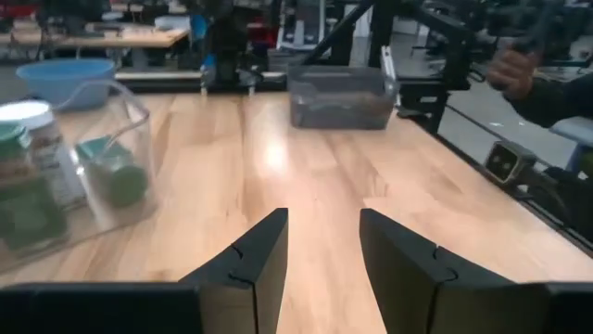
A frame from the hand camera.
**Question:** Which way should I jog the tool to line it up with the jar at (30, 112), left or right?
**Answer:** left

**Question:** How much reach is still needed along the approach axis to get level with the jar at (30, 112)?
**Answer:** 0.169 m

